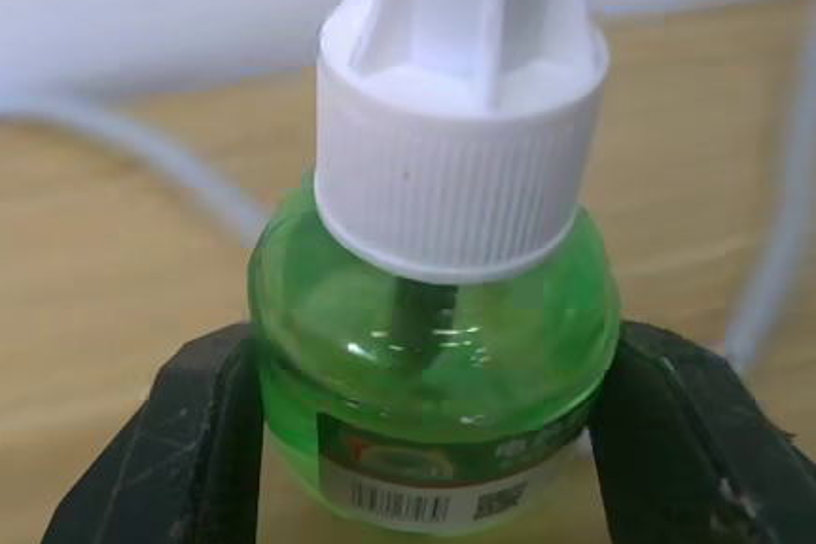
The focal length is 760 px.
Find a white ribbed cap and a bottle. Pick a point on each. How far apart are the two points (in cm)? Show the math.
White ribbed cap: at (464, 59), depth ≈ 5.9 cm
Bottle: at (434, 296), depth ≈ 7.2 cm
Offset across the image ≈ 1.9 cm
Depth offset = 7.2 - 5.9 = 1.3 cm
Distance = sqrt(offset across the image^2 + depth offset^2) = sqrt(1.9^2 + 1.3^2) = 2.3 cm
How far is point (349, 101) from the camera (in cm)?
6.2
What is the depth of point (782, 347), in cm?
12.8
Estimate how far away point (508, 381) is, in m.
0.08
